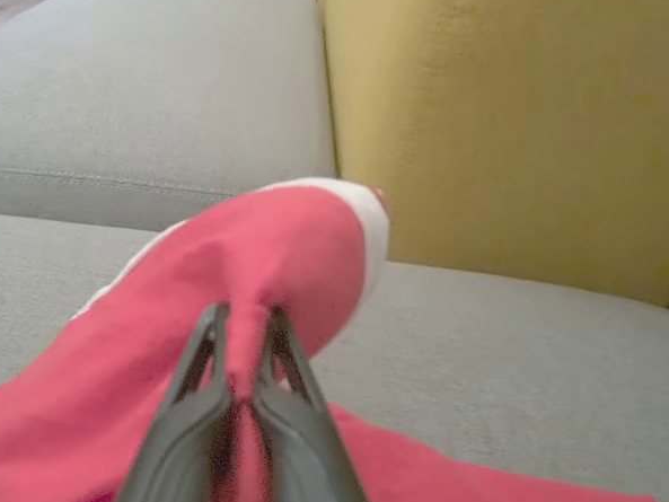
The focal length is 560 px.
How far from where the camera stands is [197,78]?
695mm

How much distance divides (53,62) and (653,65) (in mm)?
632

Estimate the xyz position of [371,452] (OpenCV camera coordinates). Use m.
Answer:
(0.014, 0.077, 0.214)

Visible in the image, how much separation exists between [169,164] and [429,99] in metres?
0.252

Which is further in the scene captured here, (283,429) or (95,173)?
(95,173)

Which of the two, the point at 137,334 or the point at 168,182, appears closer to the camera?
the point at 137,334

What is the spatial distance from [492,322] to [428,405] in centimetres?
10.9

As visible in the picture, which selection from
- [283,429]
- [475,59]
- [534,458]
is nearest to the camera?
[283,429]

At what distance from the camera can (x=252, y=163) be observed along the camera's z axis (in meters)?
0.576

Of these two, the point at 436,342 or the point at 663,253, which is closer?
the point at 436,342

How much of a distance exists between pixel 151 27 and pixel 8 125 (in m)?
0.372

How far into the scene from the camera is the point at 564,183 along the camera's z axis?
18.93 inches

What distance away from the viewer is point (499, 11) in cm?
41.7

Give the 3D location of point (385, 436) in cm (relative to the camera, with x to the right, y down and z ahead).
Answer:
(2.0, 7.3, 22.3)

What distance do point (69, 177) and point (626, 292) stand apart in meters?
0.534

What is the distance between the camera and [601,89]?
1.443 feet

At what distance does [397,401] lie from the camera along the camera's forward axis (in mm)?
295

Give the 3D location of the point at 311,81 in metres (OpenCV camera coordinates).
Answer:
(-0.034, -0.242, 0.817)

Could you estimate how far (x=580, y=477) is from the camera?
27.8 cm

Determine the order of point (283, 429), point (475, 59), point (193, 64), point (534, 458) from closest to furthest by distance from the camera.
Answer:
1. point (283, 429)
2. point (534, 458)
3. point (475, 59)
4. point (193, 64)

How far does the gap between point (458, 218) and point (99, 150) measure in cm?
34.9

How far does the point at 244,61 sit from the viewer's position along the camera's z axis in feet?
2.563

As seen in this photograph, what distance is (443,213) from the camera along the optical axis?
502mm
